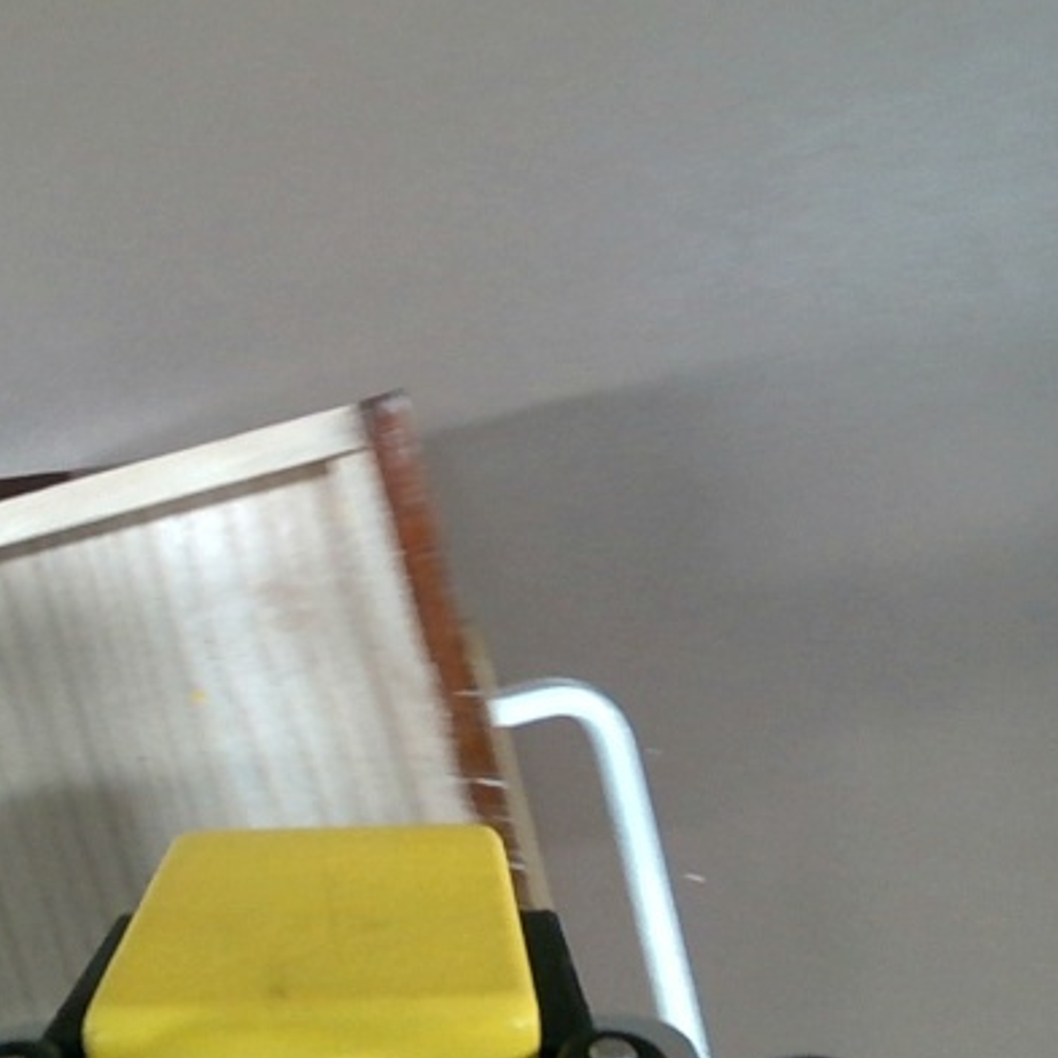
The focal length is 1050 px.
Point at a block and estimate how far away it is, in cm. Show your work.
Pixel: (319, 997)
Opposite edges: (81, 1034), (539, 1022)
Size in pixels = √((539 - 81)² + (1034 - 1022)²) = 458 px
Real size ≈ 5.1 cm
Distance = focal length · real size / size in pixels = 1050 · 5.1 / 458 = 11.7 cm
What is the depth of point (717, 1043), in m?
0.426
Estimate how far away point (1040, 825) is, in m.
0.401
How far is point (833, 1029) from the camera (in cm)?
42.1
